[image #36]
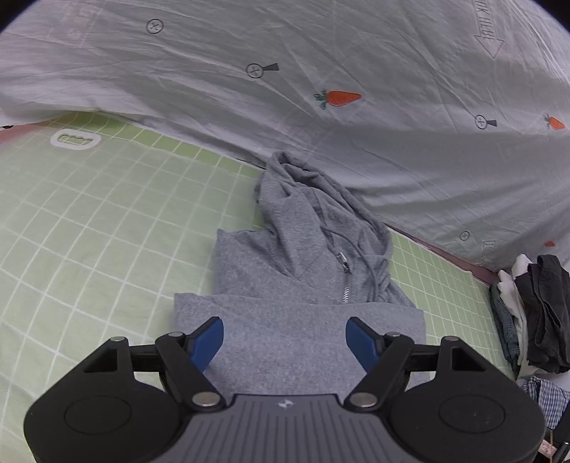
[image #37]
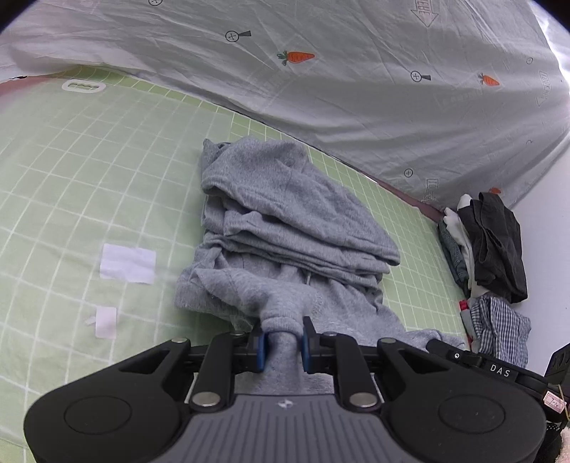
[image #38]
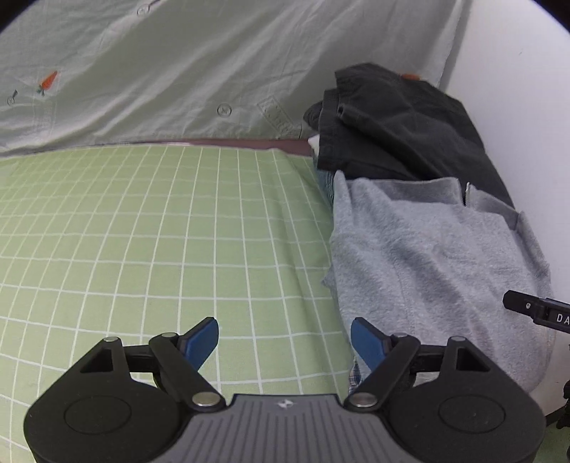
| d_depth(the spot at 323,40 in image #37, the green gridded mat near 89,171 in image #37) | 14.8cm |
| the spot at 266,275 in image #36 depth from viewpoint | 28.8cm |
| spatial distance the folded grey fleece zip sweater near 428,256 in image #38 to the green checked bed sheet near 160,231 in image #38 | 31.2cm |
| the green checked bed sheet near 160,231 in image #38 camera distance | 32.7cm |
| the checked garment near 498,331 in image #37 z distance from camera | 48.2cm |
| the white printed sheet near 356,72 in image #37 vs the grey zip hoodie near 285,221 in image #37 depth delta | 13.7cm |
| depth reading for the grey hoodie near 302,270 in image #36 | 31.5cm |
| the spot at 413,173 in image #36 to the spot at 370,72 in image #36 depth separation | 13.8cm |
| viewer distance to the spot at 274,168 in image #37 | 34.8cm |
